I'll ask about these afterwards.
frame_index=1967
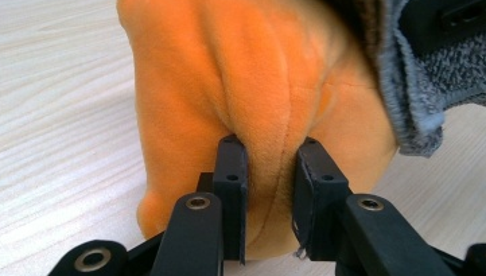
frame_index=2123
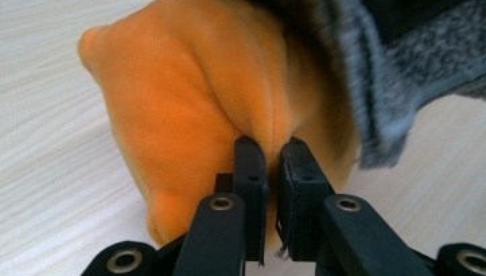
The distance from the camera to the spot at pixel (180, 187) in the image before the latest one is 10.7 cm.
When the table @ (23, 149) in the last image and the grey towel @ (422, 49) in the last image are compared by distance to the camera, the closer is the grey towel.
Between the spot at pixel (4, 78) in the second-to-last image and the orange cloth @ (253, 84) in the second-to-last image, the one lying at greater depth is the spot at pixel (4, 78) in the second-to-last image.
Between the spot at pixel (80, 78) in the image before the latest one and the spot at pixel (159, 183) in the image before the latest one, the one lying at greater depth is the spot at pixel (80, 78) in the image before the latest one.
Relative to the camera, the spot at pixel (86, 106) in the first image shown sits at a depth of 20.4 cm.
